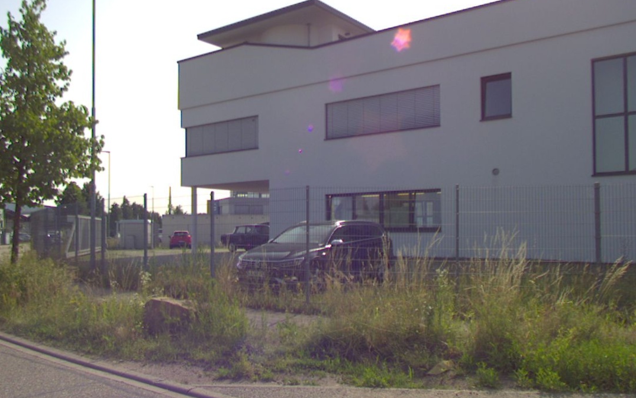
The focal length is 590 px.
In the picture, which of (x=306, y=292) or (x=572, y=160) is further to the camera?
(x=572, y=160)

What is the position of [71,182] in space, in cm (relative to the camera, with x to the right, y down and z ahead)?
(-430, -28, 990)

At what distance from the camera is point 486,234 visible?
71.4 feet

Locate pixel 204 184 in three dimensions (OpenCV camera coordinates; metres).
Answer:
(-5.84, -0.73, 29.81)

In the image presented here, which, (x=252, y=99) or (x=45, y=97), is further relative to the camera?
(x=252, y=99)

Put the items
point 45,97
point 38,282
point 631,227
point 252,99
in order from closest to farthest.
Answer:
point 38,282 < point 45,97 < point 631,227 < point 252,99

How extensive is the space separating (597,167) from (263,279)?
1384 cm

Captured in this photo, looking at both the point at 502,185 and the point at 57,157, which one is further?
the point at 502,185

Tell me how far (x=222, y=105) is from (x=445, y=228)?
12896 millimetres

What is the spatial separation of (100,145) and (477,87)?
1522cm

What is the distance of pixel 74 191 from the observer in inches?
396

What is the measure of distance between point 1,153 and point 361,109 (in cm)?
1713

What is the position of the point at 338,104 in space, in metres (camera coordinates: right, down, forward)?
(0.81, -3.90, 25.47)

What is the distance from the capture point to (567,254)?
20263 millimetres

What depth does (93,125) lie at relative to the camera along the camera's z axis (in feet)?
35.5

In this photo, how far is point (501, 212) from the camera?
70.6 ft

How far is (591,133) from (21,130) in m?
17.3

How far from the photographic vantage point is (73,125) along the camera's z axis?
34.3 feet

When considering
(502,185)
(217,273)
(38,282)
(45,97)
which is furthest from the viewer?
(502,185)

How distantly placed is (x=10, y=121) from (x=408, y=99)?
54.3 ft

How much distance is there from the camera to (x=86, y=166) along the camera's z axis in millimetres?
10821

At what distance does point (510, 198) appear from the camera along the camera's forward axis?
2136 centimetres

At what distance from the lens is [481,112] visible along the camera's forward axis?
22.2 metres
